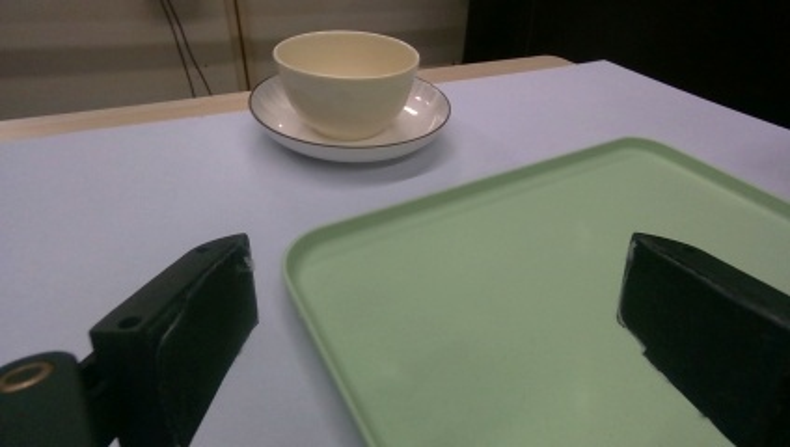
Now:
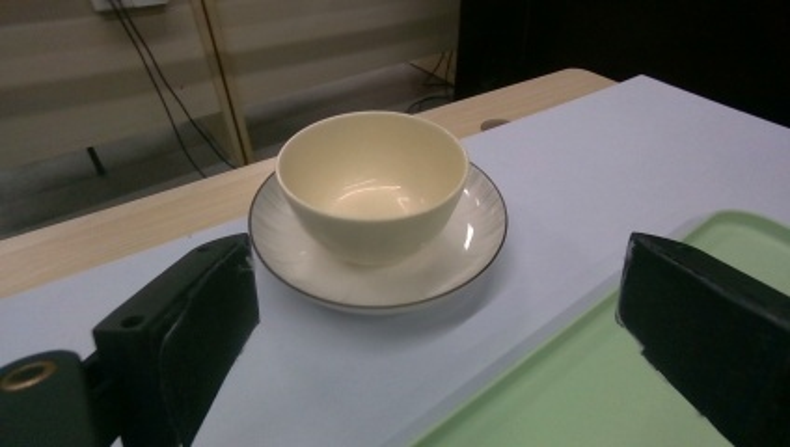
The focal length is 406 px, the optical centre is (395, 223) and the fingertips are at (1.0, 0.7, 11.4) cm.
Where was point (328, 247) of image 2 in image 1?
[310, 117]
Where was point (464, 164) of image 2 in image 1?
[415, 60]
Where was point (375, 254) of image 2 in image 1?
[344, 124]
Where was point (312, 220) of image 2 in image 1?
[299, 86]
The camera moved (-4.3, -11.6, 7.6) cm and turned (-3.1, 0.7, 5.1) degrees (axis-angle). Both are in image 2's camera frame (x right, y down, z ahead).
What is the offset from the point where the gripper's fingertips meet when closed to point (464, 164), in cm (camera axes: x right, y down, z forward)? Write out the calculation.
In image 1: (415, 60)
Lens distortion: small
Without the rotation = (415, 60) rotated by (3.1, -0.7, -5.1) degrees = (395, 33)
Parallax in y = 33 - 164 = -131 px
Pixels from centre = 33 - 223 = -190 px
Depth = (focal length × move down - pixels from centre × move ahead) / parallax = (406 × (-11.6) - (-190) × 7.6) / (-131) = (-4709.6 - (-1444)) / (-131) = -3265.6 / (-131) = 24.9 cm
Right of the camera = (x - centre x) × depth / focal length = (464 - 395) × 24.9 / 406 = 4.2 cm
Down from the camera = (y - centre y) × depth / focal length = (164 - 223) × 24.9 / 406 = -3.6 cm
From the fingertips = (right, down, depth) - fingertips = (4.2, -3.6, 24.9) - (1.0, 0.7, 11.4) = (3.2, -4.3, 13.5) cm
Between the fingers? no
